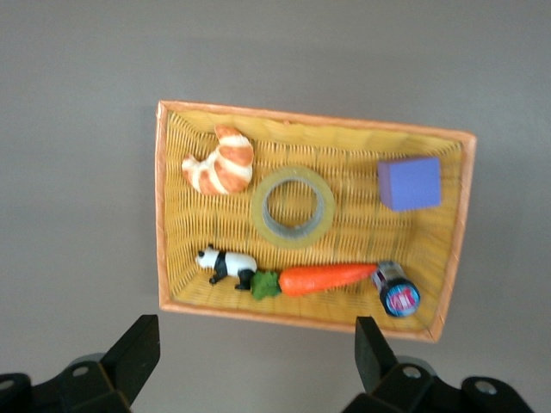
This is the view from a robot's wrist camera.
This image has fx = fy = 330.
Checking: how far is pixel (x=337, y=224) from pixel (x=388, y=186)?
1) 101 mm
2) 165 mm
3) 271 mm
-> 1)
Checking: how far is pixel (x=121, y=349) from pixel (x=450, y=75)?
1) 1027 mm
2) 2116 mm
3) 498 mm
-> 3)
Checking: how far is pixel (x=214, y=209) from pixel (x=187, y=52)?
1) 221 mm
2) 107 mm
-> 1)
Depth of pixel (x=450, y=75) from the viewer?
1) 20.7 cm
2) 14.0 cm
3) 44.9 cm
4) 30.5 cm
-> 3)
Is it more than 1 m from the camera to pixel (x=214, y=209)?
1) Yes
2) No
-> 2)
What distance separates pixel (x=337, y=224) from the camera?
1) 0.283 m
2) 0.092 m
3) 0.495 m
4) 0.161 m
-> 3)
